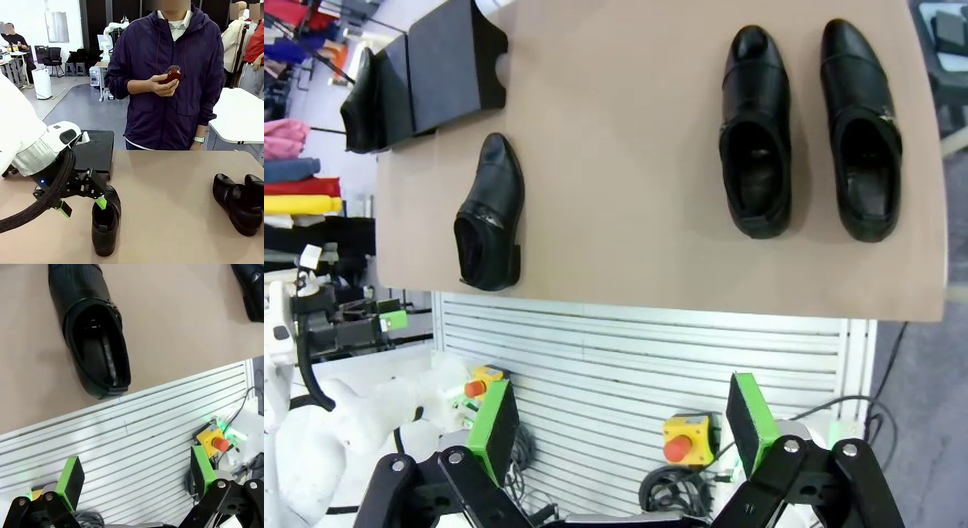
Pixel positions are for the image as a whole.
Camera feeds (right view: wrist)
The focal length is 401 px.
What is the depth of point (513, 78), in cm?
66.3
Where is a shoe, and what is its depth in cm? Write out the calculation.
Location: (490, 211)
Edges: (458, 209), (520, 213)
Apparent size = √((520 − 458)² + (213 − 209)²) = 62 px
Actual size ≈ 10.3 cm
Depth = focal length × actual size ÷ apparent size = 401 × 10.3 ÷ 62 = 66.6 cm
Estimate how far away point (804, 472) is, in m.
0.089
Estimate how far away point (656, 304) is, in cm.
54.8
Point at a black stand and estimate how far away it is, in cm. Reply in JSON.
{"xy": [445, 66], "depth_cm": 63.6}
